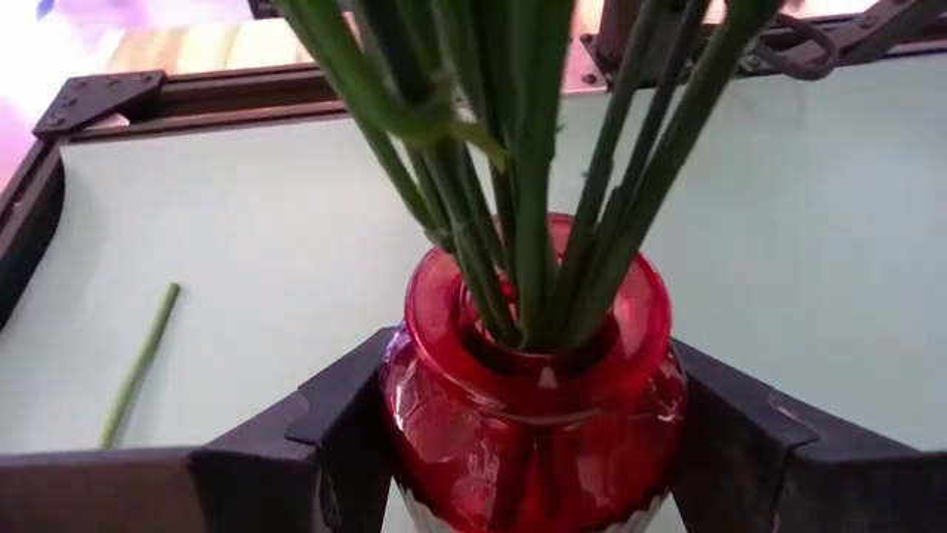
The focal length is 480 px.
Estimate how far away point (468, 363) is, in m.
0.071
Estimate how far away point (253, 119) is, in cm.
29.6
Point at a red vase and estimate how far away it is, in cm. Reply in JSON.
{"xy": [534, 388], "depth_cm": 6.9}
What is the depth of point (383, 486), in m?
0.087
